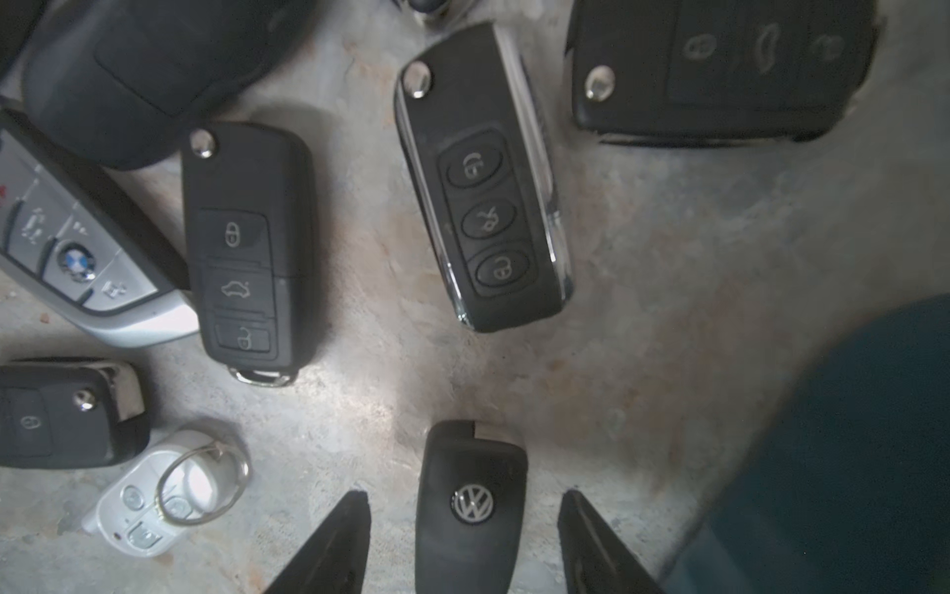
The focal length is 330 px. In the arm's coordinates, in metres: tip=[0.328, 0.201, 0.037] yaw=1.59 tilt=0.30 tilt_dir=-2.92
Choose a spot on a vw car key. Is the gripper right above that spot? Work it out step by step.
Vw car key: pixel (470, 540)
Spot straight below the gripper: (464, 488)
Error right in the image ≈ 0.003 m
Error up in the image ≈ -0.017 m
Image right, in the arm's axes = (cos(yaw), sin(yaw)) = (cos(1.59), sin(1.59)) = (-0.019, 1.000)
Image up, in the arm's axes = (-sin(yaw), cos(yaw)) = (-1.000, -0.019)
Move = error right × image right + error up × image up = 0.003 × (-0.019, 1.000) + (-0.017) × (-1.000, -0.019) = (0.017, 0.003) m
New position = tip + move = (0.328, 0.201) + (0.017, 0.003) = (0.345, 0.204) m
Distance to move = √(0.017² + 0.003²) = 0.017 m
Lined up (within 0.02 m)? 0.017 < 0.02, so yes
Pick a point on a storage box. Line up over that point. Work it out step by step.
Storage box: pixel (847, 437)
Spot straight below the gripper: (464, 488)
Error right in the image ≈ 0.102 m
Error up in the image ≈ 0.021 m
Image right, in the arm's axes = (cos(yaw), sin(yaw)) = (cos(1.59), sin(1.59)) = (-0.019, 1.000)
Image up, in the arm's axes = (-sin(yaw), cos(yaw)) = (-1.000, -0.019)
Move = error right × image right + error up × image up = 0.102 × (-0.019, 1.000) + 0.021 × (-1.000, -0.019) = (-0.023, 0.102) m
New position = tip + move = (0.328, 0.201) + (-0.023, 0.102) = (0.305, 0.303) m
Distance to move = √((-0.023)² + 0.102²) = 0.105 m
Lined up to begin with (within 0.02 m)? 0.105 ≥ 0.02, so no
